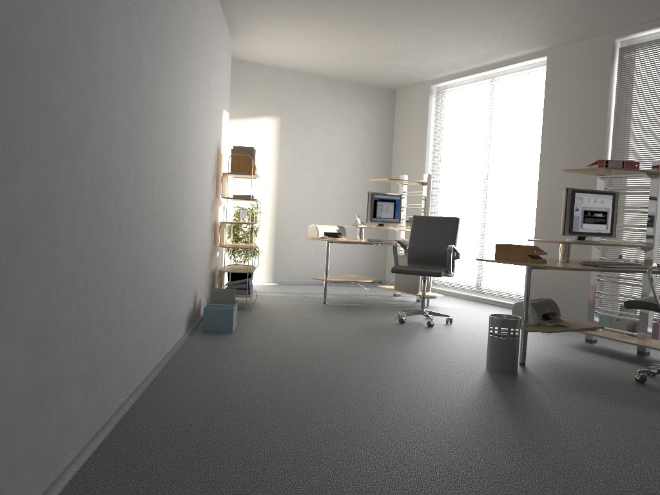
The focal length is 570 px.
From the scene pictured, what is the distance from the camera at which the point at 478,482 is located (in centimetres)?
219

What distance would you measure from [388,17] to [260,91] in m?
2.55

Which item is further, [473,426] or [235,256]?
[235,256]

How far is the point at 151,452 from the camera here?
2.31 metres

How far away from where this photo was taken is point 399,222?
7020mm

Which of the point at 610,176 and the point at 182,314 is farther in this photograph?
the point at 610,176

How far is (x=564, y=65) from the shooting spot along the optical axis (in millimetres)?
6271

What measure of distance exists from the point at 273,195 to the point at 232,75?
167 centimetres

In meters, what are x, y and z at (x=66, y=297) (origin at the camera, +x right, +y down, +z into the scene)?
(-0.93, 0.18, 2.01)

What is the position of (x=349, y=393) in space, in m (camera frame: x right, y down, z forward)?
(0.11, 0.82, 3.22)

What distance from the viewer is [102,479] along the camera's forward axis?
2.07m

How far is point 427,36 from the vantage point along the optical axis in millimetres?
6198

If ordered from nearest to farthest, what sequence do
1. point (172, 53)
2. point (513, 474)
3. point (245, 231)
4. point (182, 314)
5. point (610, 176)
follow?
point (513, 474) → point (172, 53) → point (182, 314) → point (610, 176) → point (245, 231)

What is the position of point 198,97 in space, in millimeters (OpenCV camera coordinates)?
(-1044, -1198, 4550)

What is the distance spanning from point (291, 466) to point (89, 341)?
939mm

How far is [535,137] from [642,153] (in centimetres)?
143

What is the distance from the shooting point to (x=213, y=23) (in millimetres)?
5157

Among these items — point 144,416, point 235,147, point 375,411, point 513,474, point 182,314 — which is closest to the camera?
point 513,474

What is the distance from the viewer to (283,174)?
7.98 metres

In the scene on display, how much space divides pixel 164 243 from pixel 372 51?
4330mm

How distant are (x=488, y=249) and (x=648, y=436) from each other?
15.6ft

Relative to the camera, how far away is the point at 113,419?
2578mm

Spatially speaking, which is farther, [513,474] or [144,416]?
[144,416]
